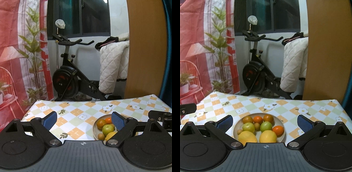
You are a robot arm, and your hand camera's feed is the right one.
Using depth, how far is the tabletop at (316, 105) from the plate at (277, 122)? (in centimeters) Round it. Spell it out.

twenty-seven centimetres

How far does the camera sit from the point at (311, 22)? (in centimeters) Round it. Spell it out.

forty-nine centimetres

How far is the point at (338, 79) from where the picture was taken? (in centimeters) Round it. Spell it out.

fifty-one centimetres

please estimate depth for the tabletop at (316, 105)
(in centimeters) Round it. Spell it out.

fifty centimetres

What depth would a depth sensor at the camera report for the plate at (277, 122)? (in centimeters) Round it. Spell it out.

thirty-nine centimetres

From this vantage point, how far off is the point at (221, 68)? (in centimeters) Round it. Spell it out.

one hundred six centimetres

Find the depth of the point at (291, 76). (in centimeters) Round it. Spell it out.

eighty-five centimetres

